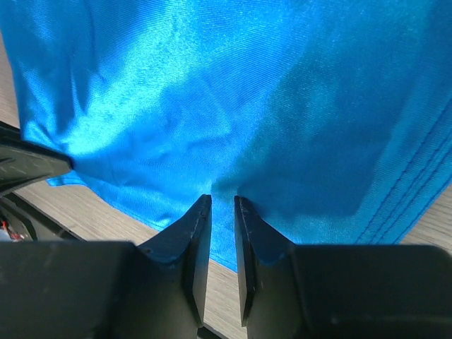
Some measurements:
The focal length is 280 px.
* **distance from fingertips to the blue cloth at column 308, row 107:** 70 mm
